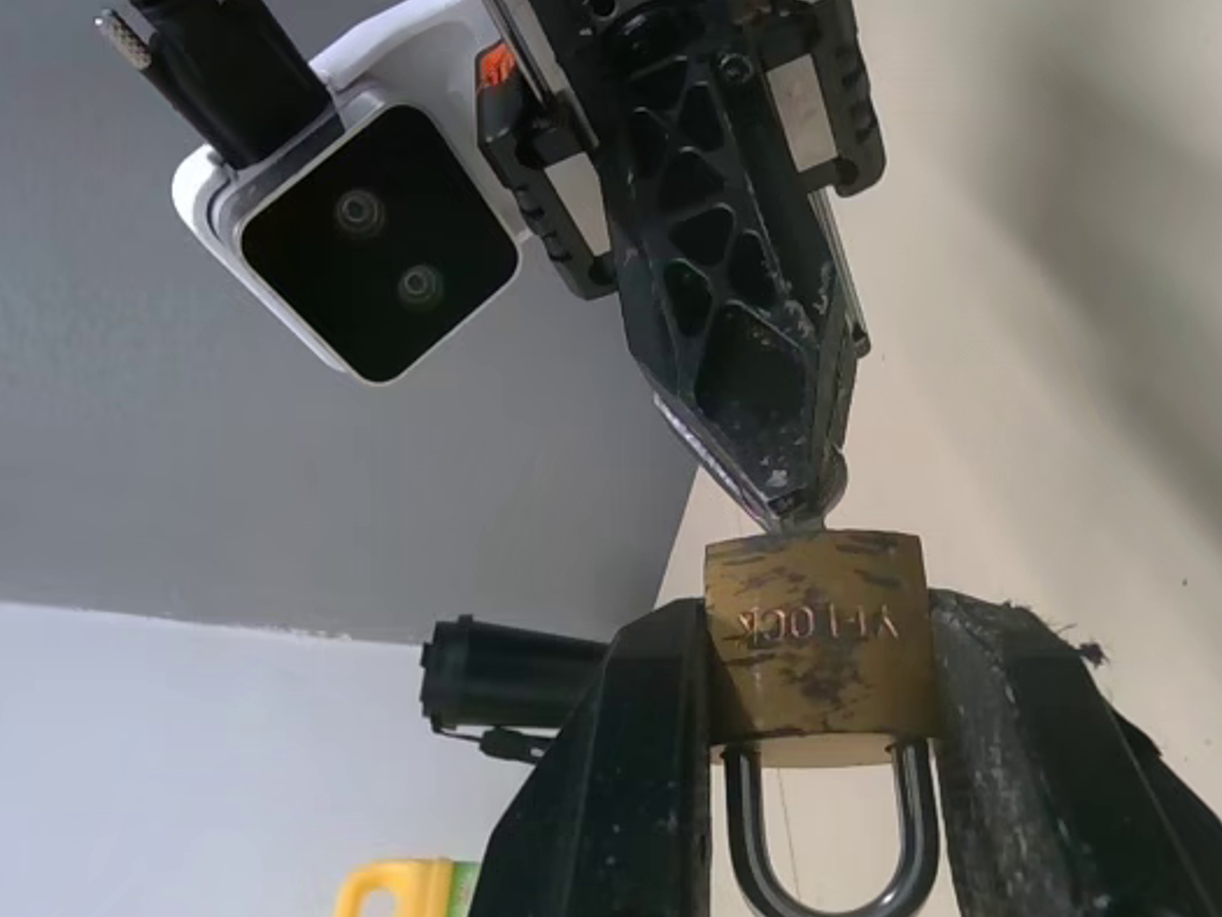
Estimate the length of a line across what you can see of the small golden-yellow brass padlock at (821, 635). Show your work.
True size ≈ 2.5 cm
Opposite edges: (818, 531), (826, 764)
Size in pixels = √((826 − 818)² + (764 − 531)²) = 233 px
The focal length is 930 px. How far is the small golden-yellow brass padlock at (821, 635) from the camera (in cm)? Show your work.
Depth = focal length × true size / size in pixels = 930 × 2.5 / 233 = 10.0 cm
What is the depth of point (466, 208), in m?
0.18
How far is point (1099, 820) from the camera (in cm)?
6.3
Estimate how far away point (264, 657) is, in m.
0.88
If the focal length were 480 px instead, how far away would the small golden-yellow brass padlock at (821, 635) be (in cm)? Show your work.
Depth = focal length × true size / size in pixels = 480 × 2.5 / 233 = 5.2 cm
